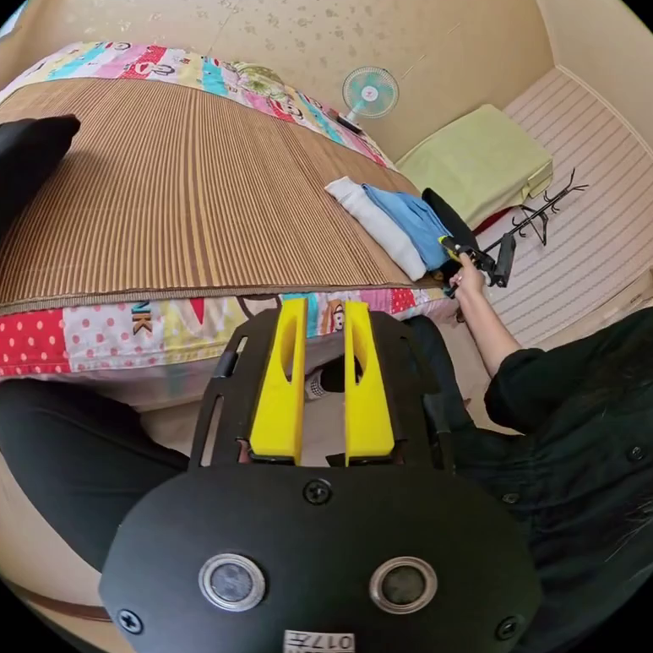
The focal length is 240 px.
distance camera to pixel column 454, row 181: 161.9 cm.
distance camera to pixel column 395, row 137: 156.5 cm.
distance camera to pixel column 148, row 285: 22.5 cm.
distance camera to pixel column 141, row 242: 23.7 cm.
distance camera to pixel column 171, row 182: 29.8 cm.
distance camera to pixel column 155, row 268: 23.8 cm.
